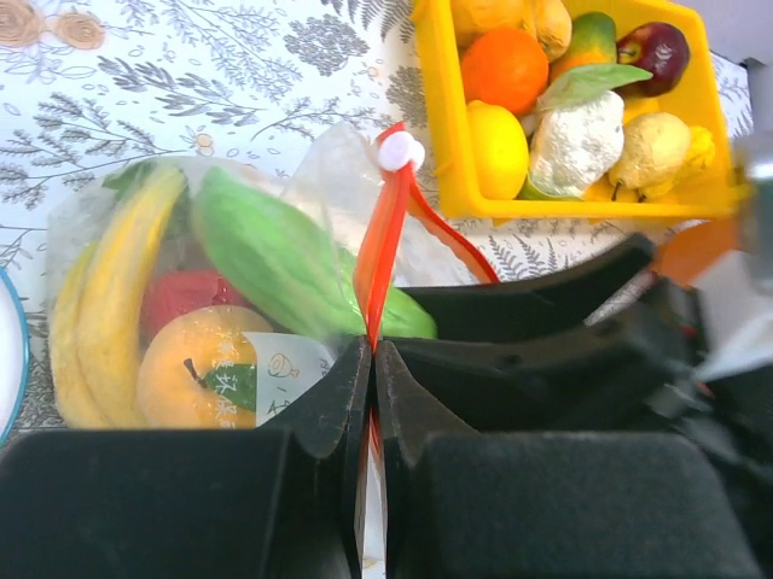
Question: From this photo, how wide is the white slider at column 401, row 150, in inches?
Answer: 0.7 in

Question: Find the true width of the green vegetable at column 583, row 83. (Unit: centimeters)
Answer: 2.5 cm

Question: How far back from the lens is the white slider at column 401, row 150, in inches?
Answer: 6.8 in

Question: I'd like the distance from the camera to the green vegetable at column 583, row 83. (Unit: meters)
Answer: 0.361 m

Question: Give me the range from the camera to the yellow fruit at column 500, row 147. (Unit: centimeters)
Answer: 37.7 cm

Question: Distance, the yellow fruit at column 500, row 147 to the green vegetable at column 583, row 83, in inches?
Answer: 3.0 in

